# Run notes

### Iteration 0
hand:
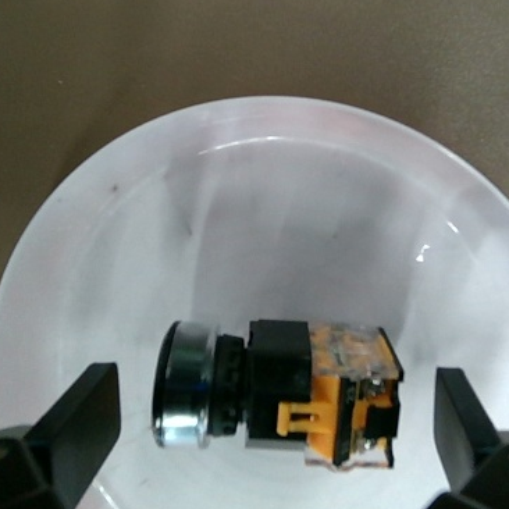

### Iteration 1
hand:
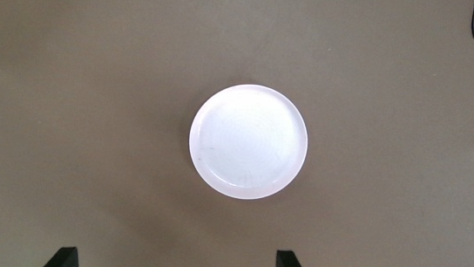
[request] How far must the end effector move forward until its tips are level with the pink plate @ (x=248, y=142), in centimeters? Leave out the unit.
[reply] 39
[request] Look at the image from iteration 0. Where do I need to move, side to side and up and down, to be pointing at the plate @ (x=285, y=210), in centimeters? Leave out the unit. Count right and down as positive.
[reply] (0, -5)
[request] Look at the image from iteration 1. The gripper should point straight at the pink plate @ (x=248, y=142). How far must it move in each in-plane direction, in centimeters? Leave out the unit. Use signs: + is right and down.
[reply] (9, 0)
